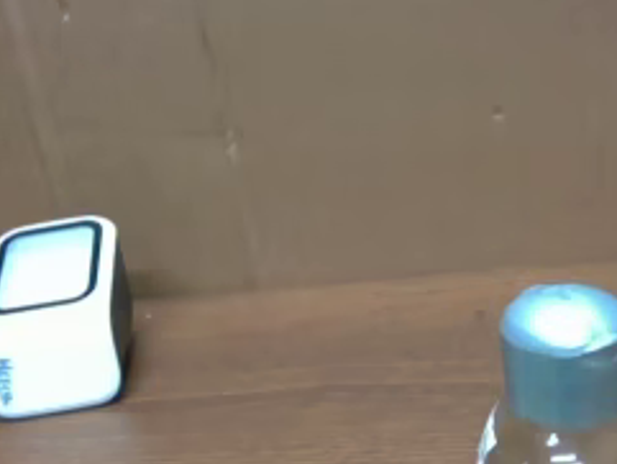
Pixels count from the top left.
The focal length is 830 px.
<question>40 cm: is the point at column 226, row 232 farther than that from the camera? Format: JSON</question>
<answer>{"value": true}</answer>
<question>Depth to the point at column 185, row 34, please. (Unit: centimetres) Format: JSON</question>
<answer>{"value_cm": 59.7}</answer>
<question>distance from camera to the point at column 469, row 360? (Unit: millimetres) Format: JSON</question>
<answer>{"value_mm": 499}</answer>
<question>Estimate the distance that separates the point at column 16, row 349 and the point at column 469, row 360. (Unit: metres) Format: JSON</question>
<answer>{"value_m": 0.277}</answer>
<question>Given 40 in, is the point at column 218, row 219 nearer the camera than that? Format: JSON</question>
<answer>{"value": true}</answer>
